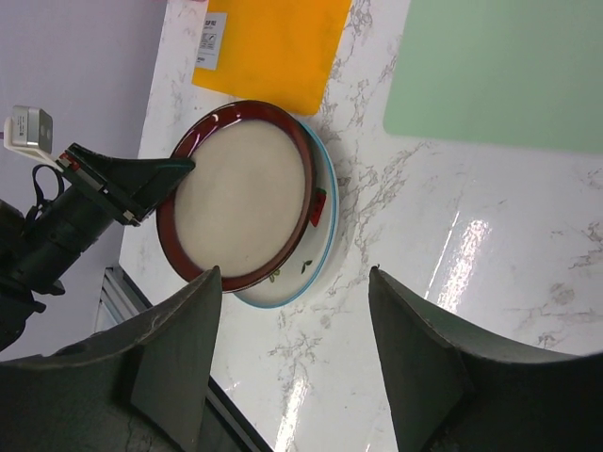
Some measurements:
**Question:** Distance from camera to the spot at pixel (x=208, y=106) minus distance to the spot at pixel (x=352, y=217): what is it, in inches? Digits only.
**Answer:** 7.0

**Question:** Report the point-to-point distance between the spot at pixel (x=550, y=149) and the maroon-rimmed cream plate located at (x=240, y=198). I need it in inches. Digits only.
**Answer:** 10.7

**Question:** depth from camera for the spot at pixel (x=30, y=265)
I need it in inches. Digits only.
**Answer:** 13.8

**Question:** How do the maroon-rimmed cream plate located at (x=240, y=198) and the spot at pixel (x=148, y=368) compare, which is closer to the camera?
**Answer:** spot at pixel (x=148, y=368)

**Question:** How much deeper does the spot at pixel (x=293, y=94) sit in the image than the spot at pixel (x=550, y=149), in inches? Digits only.
**Answer:** 6.4

**Question:** camera to the spot at pixel (x=430, y=284) distance pls
I need it in inches. Digits only.
**Answer:** 11.2

